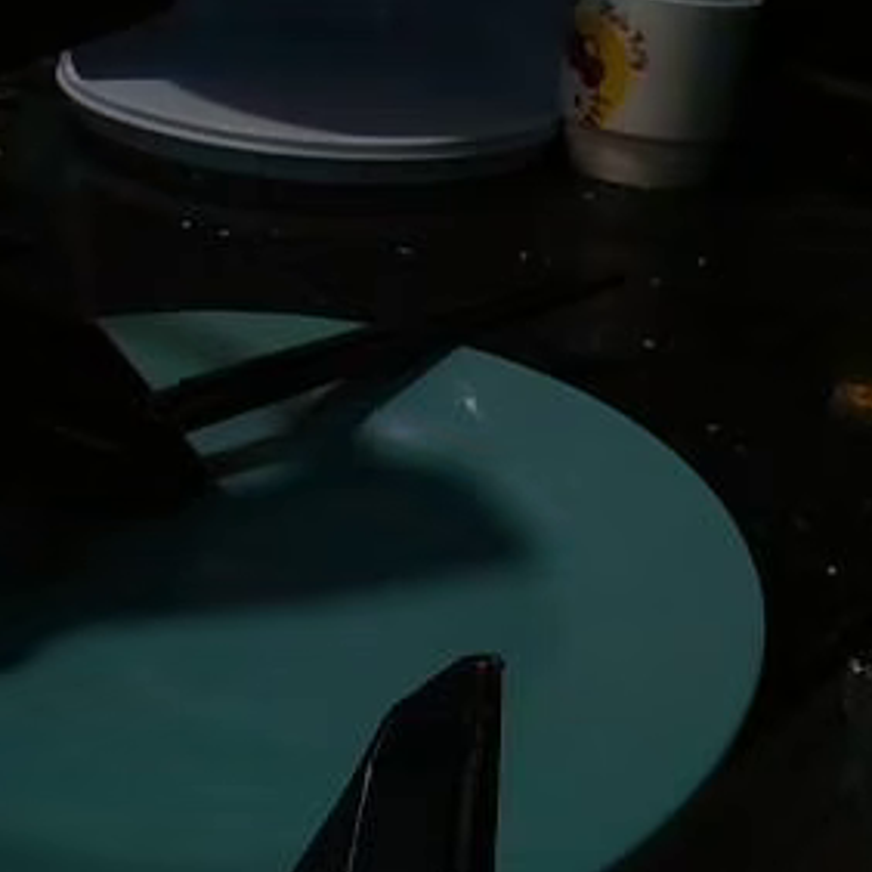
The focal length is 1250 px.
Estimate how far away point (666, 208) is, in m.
0.526
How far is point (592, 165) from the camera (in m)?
0.552
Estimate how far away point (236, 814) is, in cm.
20.4
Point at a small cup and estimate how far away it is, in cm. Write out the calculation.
Pixel: (654, 60)
Endpoints: (565, 65), (733, 93)
Size in the image = sqrt((733 - 565)**2 + (93 - 65)**2) = 170 px
Real size ~ 7.4 cm
Distance from the camera = focal length * real size / size in the image = 1250 * 7.4 / 170 = 54.4 cm
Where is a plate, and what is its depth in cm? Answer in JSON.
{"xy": [23, 771], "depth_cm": 20.6}
